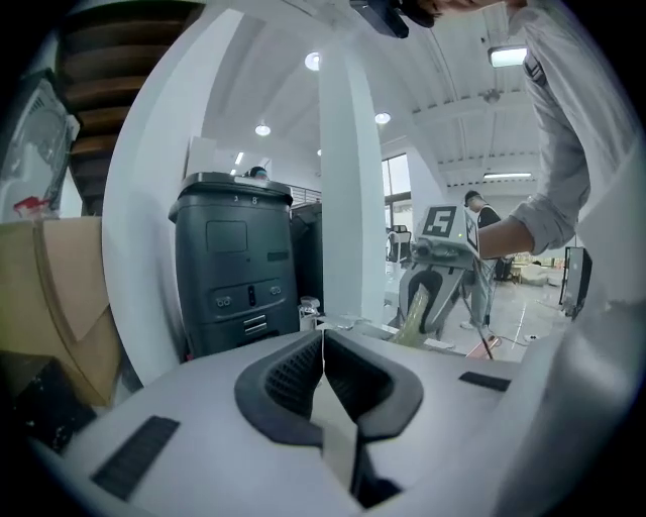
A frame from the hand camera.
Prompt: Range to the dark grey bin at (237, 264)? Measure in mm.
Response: Roughly 574 mm.

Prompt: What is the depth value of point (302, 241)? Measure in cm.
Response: It's roughly 111.2 cm from the lens.

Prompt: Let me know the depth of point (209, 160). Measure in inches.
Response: I'd say 49.6 in.

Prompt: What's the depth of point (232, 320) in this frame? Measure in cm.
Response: The depth is 55.3 cm.

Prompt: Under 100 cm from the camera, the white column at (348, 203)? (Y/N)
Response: Y

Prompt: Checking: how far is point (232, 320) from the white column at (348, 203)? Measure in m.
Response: My estimate is 0.706 m.

